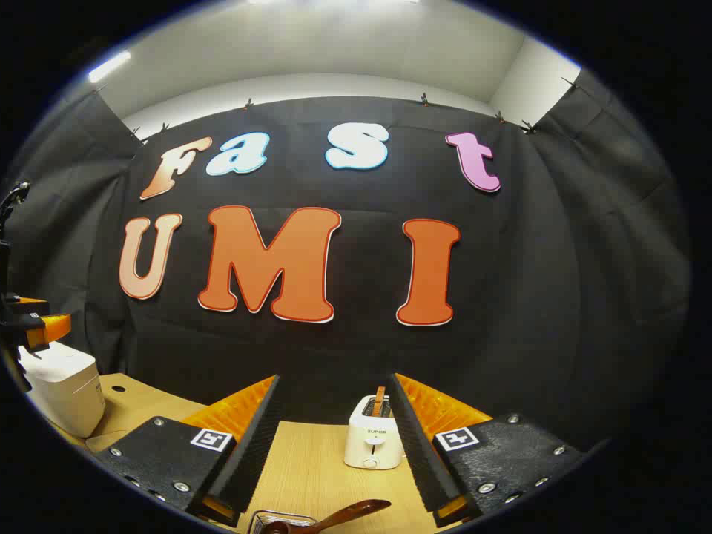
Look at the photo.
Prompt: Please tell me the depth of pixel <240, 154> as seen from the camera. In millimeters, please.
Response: 641 millimeters

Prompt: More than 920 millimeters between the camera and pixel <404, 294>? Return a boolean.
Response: false

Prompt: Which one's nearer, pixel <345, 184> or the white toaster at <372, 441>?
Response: the white toaster at <372, 441>

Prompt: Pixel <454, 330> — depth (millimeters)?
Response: 578 millimeters

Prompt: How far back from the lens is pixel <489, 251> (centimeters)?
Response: 61.3 centimeters

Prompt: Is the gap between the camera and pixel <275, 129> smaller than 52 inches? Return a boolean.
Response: true

